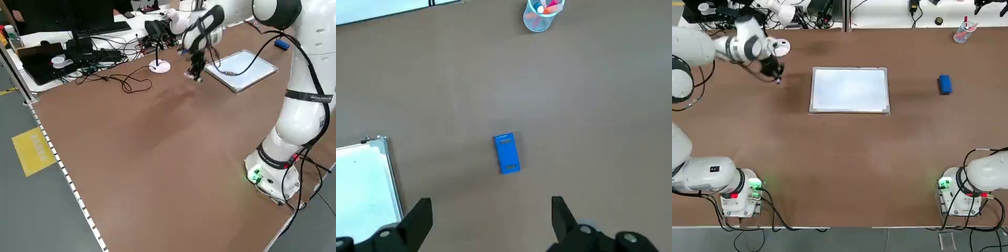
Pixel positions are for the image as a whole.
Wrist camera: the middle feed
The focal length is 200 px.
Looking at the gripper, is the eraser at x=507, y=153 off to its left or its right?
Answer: right
